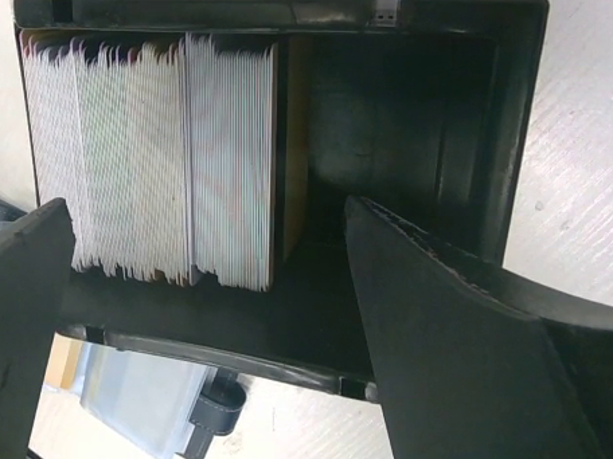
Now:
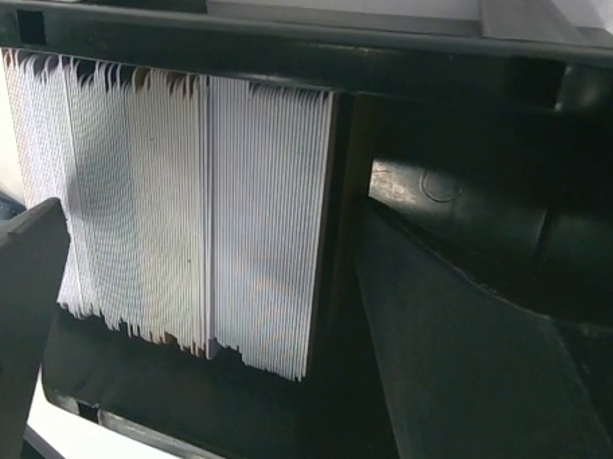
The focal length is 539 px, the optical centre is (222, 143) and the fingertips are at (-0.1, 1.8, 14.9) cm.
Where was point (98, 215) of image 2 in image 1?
[99, 173]
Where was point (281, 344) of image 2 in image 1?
[248, 261]
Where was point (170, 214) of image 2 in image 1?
[157, 161]
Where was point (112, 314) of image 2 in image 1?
[109, 262]
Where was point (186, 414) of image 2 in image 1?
[176, 325]
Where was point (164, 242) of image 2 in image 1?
[152, 187]
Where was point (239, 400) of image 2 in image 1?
[219, 311]
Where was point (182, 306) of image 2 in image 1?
[167, 242]
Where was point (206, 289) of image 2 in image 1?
[187, 223]
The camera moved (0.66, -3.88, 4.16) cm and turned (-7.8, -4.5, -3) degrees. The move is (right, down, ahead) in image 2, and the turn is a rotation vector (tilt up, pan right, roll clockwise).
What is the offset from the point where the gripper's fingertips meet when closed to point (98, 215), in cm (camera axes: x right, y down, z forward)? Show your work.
Match in image 1: (99, 173)
Lens distortion: small
Without the rotation = (99, 173) rotated by (7.8, 4.5, 3) degrees = (143, 94)
Shift in y = 94 − 215 = -121 px
Pixels from centre = 94 − 143 = -49 px
Depth = (focal length × move down − pixels from centre × move ahead) / shift = (539 × (-3.88) − (-49) × 4.16) / (-121) = (-2091.32 − (-203.84)) / (-121) = -1887.48 / (-121) = 15.6 cm
Right of the camera = (x − centre x) × depth / focal length = (98 − 222) × 15.6 / 539 = -3.6 cm
Down from the camera = (y − centre y) × depth / focal length = (215 − 143) × 15.6 / 539 = 2.1 cm
From the fingertips = (right, down, depth) − fingertips = (-3.6, 2.1, 15.6) − (-0.1, 1.8, 14.9) = (-3.5, 0.3, 0.7) cm
Between the fingers? maybe
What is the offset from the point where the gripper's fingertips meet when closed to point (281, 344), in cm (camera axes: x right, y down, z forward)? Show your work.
Match in image 1: (248, 261)
Lens distortion: small
Without the rotation = (248, 261) rotated by (7.8, 4.5, 3) degrees = (286, 189)
Shift in y = 189 − 344 = -155 px
Pixels from centre = 189 − 143 = 46 px
Depth = (focal length × move down − pixels from centre × move ahead) / shift = (539 × (-3.88) − 46 × 4.16) / (-155) = (-2091.32 − 191.36) / (-155) = -2282.68 / (-155) = 14.7 cm
Right of the camera = (x − centre x) × depth / focal length = (281 − 222) × 14.7 / 539 = 1.6 cm
Down from the camera = (y − centre y) × depth / focal length = (344 − 143) × 14.7 / 539 = 5.5 cm
From the fingertips = (right, down, depth) − fingertips = (1.6, 5.5, 14.7) − (-0.1, 1.8, 14.9) = (1.7, 3.7, -0.2) cm
Between the fingers? no
